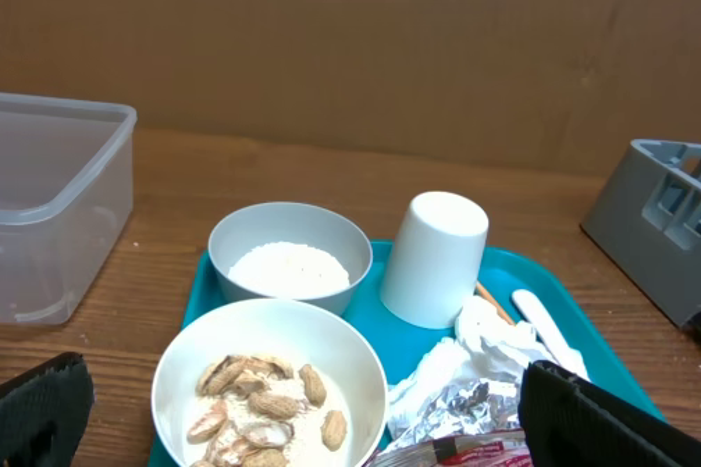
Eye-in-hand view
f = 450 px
A person stands in front of the camera, facing it. Which of their hands, right or left, is farther from the crinkled foil wrapper?
Right
Which direction, right or left, would a camera pan that heads away from the crinkled foil wrapper?
Left
If the photo is trimmed a little at a time from the bottom, which of the crinkled foil wrapper or the matte cylindrical cup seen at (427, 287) gets cut off first?
The crinkled foil wrapper
